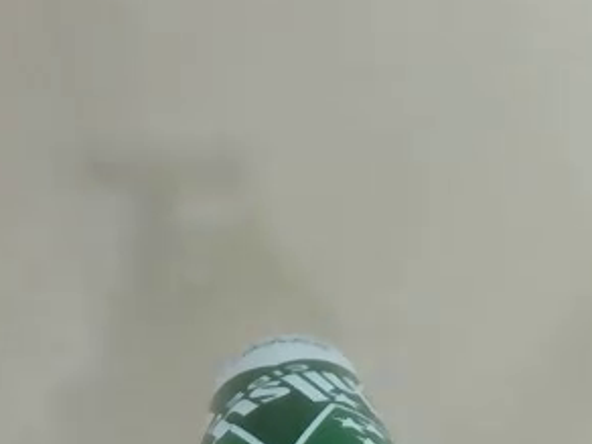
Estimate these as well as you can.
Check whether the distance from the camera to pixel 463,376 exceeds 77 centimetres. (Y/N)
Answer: N
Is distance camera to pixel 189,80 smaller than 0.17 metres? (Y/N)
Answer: N
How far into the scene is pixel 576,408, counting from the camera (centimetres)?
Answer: Approx. 41.6 centimetres
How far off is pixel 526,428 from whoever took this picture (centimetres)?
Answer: Approx. 40.8 centimetres
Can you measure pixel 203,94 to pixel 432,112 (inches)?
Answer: Approx. 4.9 inches
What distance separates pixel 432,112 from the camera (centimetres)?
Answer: Approx. 40.2 centimetres
